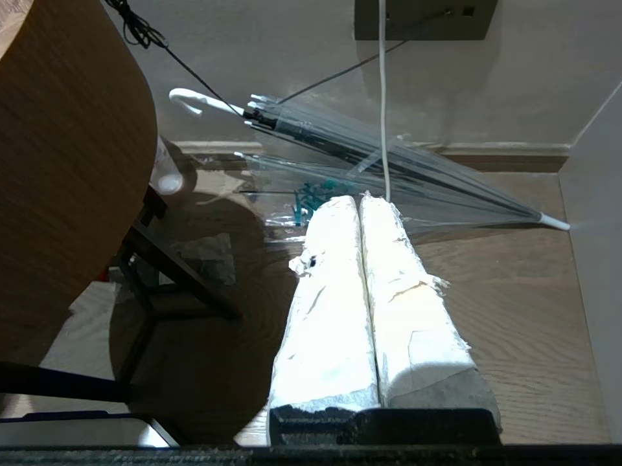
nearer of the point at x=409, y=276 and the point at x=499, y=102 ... point at x=409, y=276
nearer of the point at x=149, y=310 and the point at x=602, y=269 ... point at x=602, y=269
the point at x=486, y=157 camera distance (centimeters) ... 78.0
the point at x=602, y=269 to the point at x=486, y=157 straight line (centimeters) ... 27.5
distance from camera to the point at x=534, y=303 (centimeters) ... 69.7
